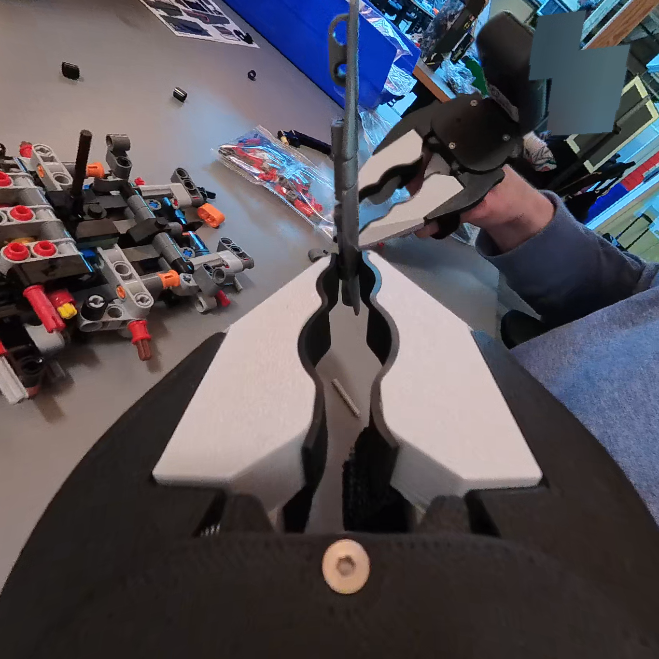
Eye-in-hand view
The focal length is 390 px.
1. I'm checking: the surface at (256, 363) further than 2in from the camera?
yes
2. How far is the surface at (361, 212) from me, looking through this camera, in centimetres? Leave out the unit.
37.5
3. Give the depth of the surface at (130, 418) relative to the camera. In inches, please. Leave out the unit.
3.0
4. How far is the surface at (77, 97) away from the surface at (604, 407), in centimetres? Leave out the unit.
37.2
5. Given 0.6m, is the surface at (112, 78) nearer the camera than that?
yes
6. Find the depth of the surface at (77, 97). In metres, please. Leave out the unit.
0.238
